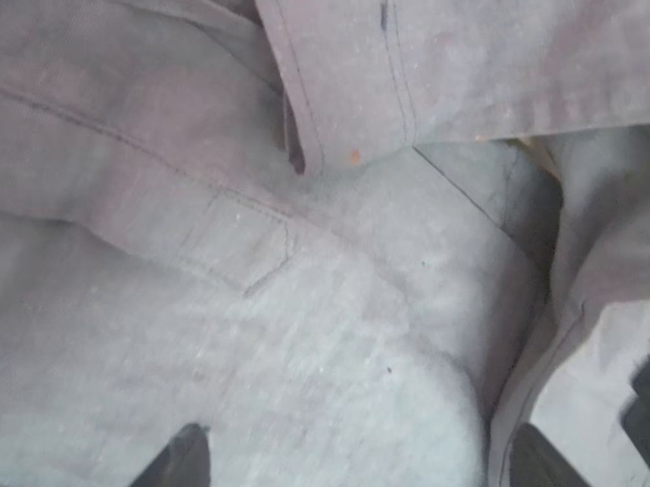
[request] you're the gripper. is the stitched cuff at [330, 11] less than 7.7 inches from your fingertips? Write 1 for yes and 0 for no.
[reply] 1
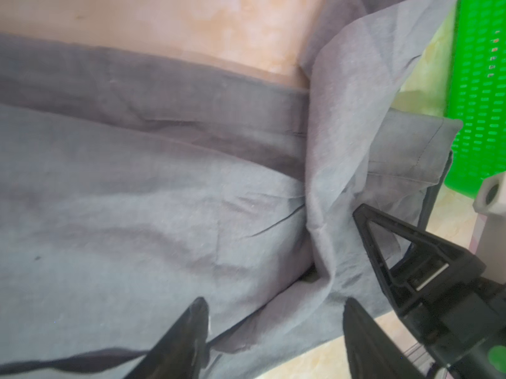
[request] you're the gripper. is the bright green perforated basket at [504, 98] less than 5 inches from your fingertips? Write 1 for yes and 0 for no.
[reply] 0
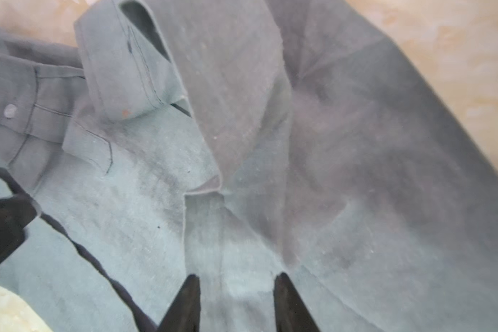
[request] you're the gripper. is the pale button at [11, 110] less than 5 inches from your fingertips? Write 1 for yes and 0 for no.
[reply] 0
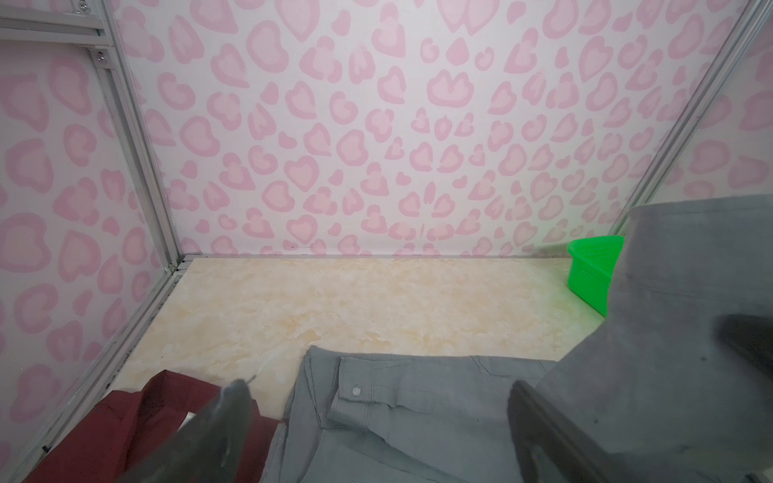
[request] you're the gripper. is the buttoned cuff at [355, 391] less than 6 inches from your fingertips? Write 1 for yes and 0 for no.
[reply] 0
